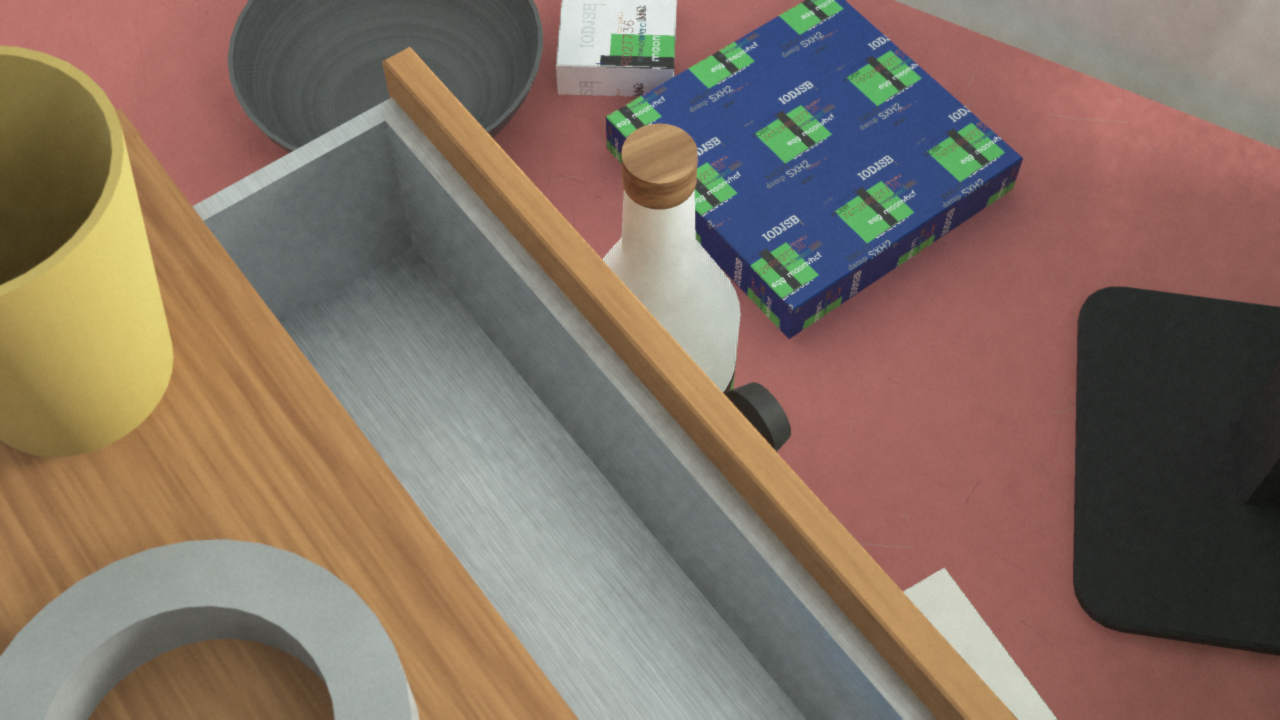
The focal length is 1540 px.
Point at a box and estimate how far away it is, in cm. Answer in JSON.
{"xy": [615, 46], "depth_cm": 99.9}
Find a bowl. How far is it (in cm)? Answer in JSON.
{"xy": [345, 46], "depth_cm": 102.6}
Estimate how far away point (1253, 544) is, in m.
0.837
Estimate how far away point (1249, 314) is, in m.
0.914
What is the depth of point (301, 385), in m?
0.473
